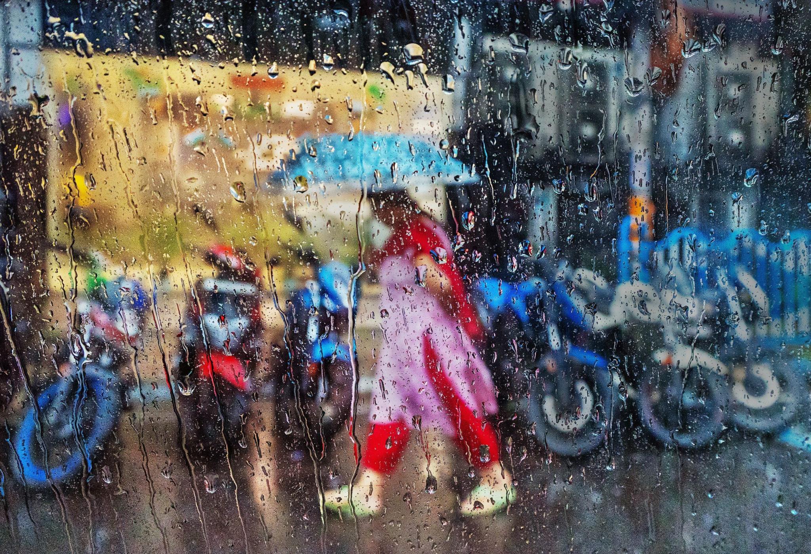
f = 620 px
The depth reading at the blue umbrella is 292cm.
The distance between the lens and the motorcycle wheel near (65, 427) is 280cm.
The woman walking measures 51cm across.
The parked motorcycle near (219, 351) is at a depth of 287cm.
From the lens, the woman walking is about 301cm away.
